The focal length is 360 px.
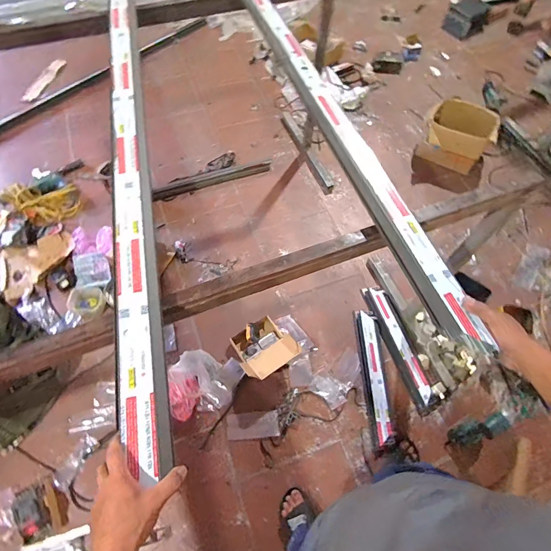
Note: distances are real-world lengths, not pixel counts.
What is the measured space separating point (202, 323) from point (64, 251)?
78.5 cm

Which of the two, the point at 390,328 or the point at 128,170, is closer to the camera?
the point at 128,170

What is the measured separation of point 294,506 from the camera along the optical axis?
1211 millimetres

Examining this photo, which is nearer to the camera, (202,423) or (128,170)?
(128,170)

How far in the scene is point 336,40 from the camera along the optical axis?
2377mm

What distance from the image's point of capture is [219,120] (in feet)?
7.17

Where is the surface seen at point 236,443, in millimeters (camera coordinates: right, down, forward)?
(-143, 612, 1318)

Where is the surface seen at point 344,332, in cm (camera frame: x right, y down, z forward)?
(29.7, 24.5, 156.1)

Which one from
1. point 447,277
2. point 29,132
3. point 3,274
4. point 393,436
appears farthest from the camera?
point 29,132

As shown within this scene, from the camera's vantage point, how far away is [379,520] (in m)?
0.39

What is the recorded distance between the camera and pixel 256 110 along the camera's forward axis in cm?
224.1

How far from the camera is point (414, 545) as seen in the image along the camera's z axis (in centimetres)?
31.8

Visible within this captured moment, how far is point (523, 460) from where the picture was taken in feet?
4.38

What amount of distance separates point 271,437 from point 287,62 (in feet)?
4.08

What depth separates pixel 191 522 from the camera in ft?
3.91

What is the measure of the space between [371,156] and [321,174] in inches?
46.21

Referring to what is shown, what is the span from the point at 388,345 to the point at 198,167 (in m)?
1.36

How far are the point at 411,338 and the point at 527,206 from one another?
1.02 meters

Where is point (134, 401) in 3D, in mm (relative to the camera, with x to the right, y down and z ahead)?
(-221, 196, 561)

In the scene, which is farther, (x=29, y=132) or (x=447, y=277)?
(x=29, y=132)

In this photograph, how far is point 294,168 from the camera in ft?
6.58

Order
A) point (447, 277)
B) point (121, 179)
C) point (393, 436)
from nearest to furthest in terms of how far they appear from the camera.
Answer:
point (447, 277)
point (121, 179)
point (393, 436)

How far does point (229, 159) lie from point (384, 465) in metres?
1.65
